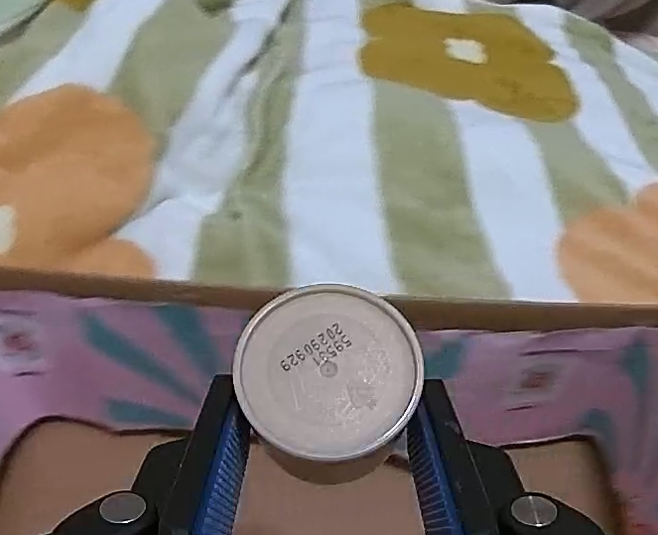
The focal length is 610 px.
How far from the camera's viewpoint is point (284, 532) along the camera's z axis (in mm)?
252

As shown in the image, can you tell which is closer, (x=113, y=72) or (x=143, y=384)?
(x=143, y=384)

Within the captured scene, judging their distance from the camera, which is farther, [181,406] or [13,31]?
[13,31]

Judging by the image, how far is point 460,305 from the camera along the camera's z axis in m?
0.22

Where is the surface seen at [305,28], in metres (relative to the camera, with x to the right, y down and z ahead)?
(-0.028, -0.277, 0.670)

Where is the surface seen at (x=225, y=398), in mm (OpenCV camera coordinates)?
(-19, 24, 107)

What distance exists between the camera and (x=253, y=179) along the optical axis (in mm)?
463

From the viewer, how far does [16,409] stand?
0.834ft

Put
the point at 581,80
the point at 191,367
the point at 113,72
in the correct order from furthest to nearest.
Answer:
1. the point at 581,80
2. the point at 113,72
3. the point at 191,367

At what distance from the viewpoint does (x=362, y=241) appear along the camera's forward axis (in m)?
0.41

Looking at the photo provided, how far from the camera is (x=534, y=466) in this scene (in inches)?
10.99

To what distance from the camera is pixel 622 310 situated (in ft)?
0.74

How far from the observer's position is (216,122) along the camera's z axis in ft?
1.54

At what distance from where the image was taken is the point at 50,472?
0.841ft

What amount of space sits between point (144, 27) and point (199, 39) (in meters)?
0.05

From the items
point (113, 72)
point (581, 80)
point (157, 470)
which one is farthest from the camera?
point (581, 80)

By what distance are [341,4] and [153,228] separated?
0.47 m

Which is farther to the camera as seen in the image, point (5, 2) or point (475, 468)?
point (5, 2)

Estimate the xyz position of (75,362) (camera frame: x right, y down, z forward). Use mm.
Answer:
(-108, 42, 244)

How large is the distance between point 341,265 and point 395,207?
75 millimetres

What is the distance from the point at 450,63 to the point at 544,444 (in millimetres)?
468

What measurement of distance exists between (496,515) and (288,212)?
1.159ft

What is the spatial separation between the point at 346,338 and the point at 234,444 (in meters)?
0.03
